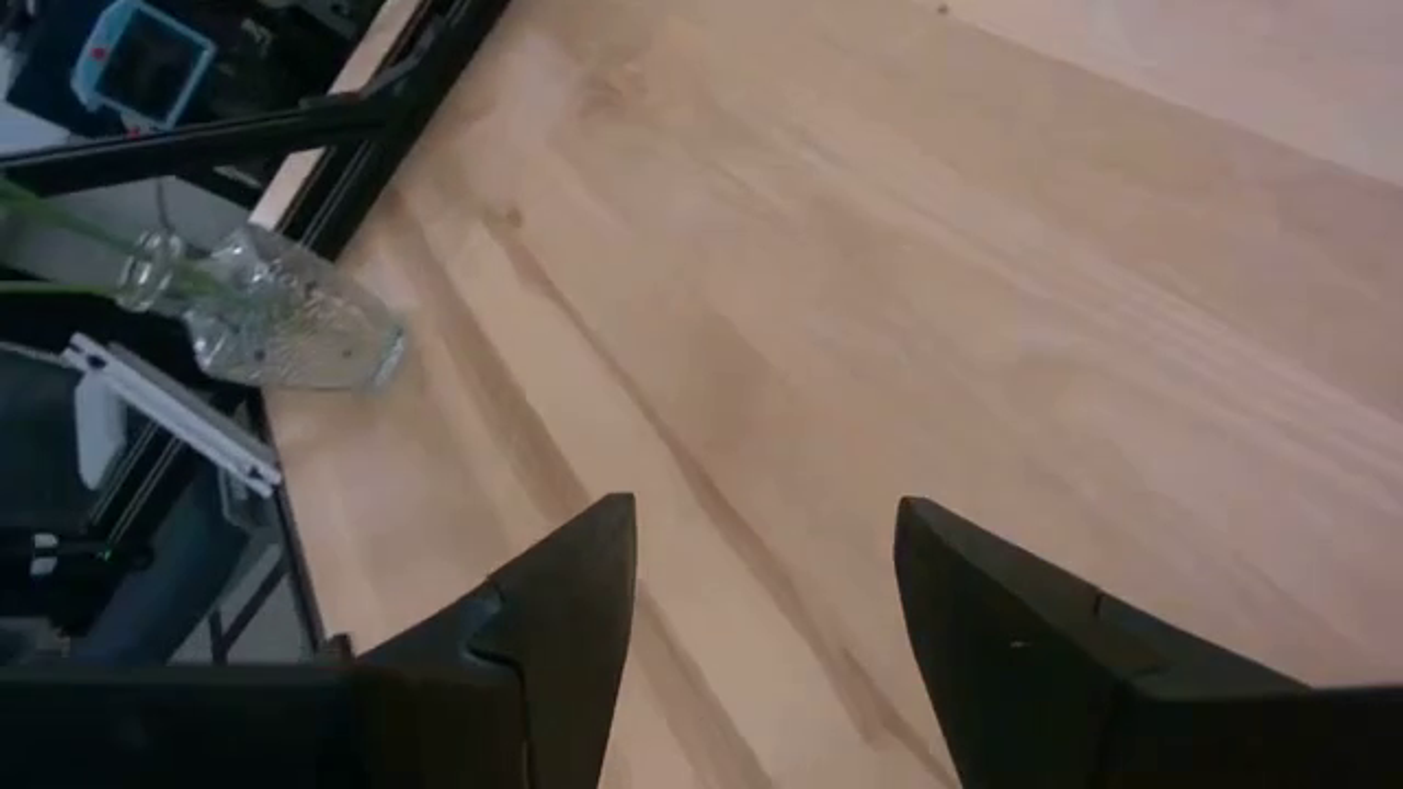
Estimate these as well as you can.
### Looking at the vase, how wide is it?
0.080 m.

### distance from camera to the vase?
0.368 m.

